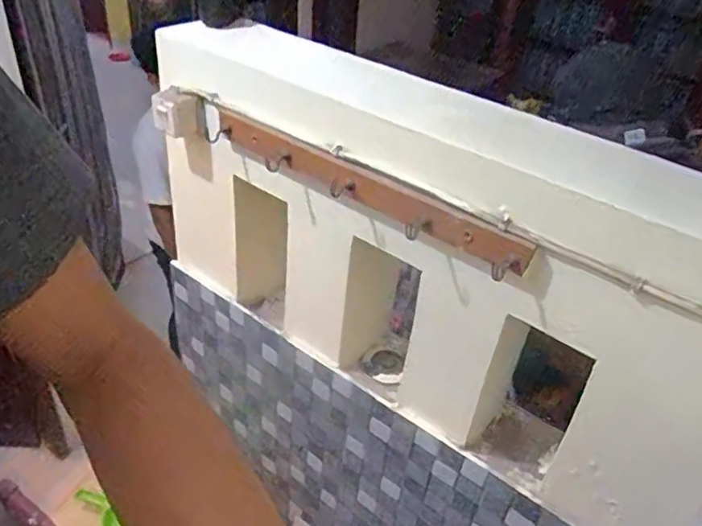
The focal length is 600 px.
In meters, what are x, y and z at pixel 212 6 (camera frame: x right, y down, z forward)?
(-0.211, -0.393, 0.913)

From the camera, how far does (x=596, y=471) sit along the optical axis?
726mm

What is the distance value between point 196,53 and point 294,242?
315 mm

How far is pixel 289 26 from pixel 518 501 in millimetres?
771

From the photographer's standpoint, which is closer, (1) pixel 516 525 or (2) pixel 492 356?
(2) pixel 492 356

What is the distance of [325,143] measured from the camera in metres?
0.781

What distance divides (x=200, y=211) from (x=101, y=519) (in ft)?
3.005

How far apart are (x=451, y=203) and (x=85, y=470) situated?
1.295 m

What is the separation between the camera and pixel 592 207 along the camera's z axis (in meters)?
0.592

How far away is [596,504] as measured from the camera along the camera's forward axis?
74.8cm

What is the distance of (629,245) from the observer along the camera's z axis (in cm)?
58.8

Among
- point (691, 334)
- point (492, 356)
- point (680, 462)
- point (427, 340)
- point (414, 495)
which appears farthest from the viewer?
point (414, 495)

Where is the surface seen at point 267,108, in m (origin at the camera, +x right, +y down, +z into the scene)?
(-0.117, -0.216, 0.837)

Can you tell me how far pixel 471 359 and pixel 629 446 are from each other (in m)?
0.215

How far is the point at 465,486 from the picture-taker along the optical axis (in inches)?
35.39

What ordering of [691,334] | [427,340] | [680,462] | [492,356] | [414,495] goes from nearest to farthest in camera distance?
1. [691,334]
2. [680,462]
3. [492,356]
4. [427,340]
5. [414,495]

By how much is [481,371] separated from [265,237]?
0.407 meters

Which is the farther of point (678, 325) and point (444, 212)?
point (444, 212)

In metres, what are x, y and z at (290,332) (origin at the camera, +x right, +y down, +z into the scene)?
(-0.105, 0.121, 1.035)

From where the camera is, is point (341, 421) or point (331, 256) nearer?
point (331, 256)

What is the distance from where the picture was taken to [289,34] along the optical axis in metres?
0.911

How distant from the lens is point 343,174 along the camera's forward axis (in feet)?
2.518

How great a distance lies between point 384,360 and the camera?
3.412 ft
